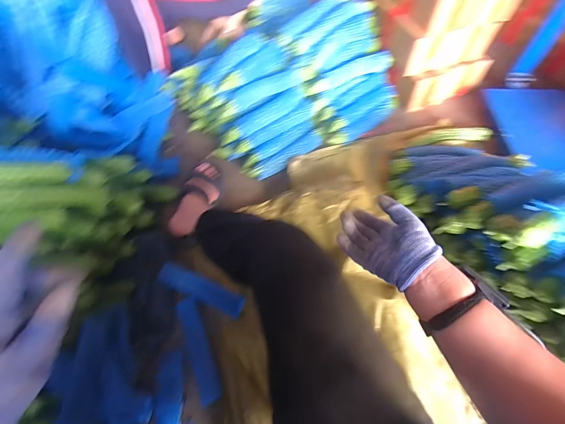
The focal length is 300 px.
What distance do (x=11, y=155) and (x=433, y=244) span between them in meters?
0.884

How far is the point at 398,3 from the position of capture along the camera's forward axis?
1024mm

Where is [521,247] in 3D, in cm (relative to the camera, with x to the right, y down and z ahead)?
(43.5, 6.5, 53.4)

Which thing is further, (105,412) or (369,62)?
(369,62)

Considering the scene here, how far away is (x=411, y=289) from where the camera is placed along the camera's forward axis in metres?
0.374

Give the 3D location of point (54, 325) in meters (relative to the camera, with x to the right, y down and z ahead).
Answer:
(-0.181, 0.090, 0.247)

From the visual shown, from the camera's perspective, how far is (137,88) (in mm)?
1043

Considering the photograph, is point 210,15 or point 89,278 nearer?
point 89,278

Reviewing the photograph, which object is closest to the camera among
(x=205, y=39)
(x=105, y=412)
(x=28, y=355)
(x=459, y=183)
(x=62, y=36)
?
(x=28, y=355)

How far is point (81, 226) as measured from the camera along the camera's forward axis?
0.732 m

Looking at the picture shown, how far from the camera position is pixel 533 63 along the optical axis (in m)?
1.054

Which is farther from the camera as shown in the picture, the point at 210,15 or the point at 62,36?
the point at 210,15

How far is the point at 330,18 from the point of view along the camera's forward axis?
101.2 centimetres

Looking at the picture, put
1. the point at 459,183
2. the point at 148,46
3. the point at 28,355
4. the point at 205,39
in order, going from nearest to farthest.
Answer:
the point at 28,355
the point at 459,183
the point at 148,46
the point at 205,39

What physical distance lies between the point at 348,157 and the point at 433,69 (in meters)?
0.445

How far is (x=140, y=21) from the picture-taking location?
2.929ft

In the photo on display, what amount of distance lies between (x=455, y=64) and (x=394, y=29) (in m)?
0.261

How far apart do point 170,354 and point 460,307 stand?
24.78 inches

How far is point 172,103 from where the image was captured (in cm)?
104.8

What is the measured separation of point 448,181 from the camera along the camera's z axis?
72.9cm

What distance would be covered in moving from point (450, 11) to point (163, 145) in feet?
3.256

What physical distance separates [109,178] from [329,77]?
74.8cm

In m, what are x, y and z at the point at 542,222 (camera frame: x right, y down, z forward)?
(0.457, 0.019, 0.515)
